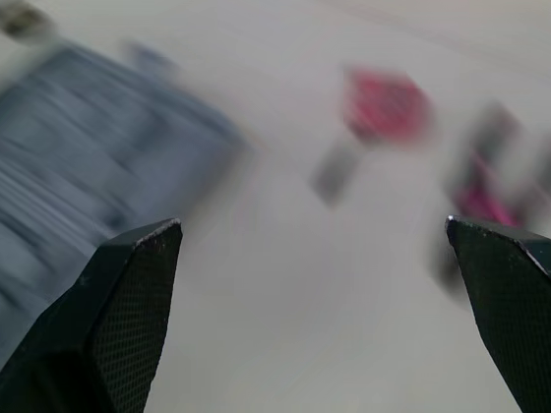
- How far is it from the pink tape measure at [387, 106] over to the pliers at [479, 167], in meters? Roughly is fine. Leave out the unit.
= 0.08
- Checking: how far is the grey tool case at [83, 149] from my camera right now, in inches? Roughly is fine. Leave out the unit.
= 11
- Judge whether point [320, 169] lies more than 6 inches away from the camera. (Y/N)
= Y
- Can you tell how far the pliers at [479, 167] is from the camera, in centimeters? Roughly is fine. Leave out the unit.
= 26
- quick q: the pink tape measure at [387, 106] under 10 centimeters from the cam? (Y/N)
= N
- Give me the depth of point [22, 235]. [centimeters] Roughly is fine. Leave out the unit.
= 25
